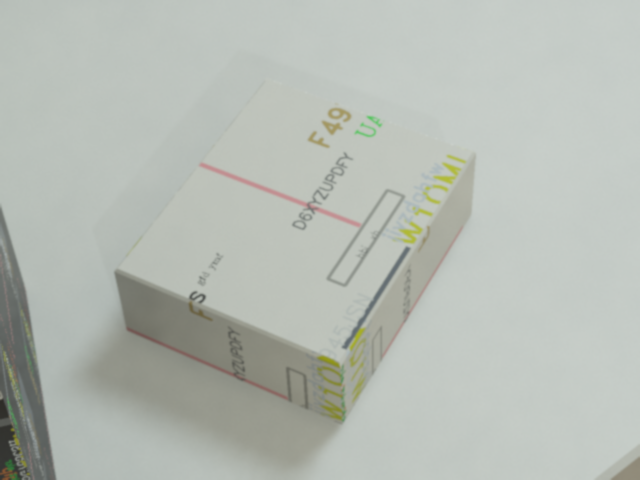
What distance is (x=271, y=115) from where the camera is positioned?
426 millimetres

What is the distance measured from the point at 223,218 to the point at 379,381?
2.42 inches

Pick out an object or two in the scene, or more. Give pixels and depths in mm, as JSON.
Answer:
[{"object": "box", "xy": [298, 247], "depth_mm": 394}]

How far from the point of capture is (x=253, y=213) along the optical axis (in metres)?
0.402

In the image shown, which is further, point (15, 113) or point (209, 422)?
point (15, 113)

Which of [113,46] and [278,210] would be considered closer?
[278,210]

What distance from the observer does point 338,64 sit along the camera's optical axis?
480 millimetres

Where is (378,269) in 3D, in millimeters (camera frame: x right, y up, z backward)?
(15, -8, -388)

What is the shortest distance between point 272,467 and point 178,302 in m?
0.050

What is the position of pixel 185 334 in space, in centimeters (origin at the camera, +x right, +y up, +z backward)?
(-3.6, -2.6, -39.7)

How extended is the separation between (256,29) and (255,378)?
0.476 feet

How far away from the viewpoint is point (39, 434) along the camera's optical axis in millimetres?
357

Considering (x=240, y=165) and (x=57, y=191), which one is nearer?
(x=240, y=165)

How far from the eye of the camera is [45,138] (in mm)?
462

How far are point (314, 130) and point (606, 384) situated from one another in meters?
0.109

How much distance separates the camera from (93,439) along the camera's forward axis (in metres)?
0.390

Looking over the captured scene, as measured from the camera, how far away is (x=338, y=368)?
370 mm

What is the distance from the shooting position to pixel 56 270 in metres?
0.428
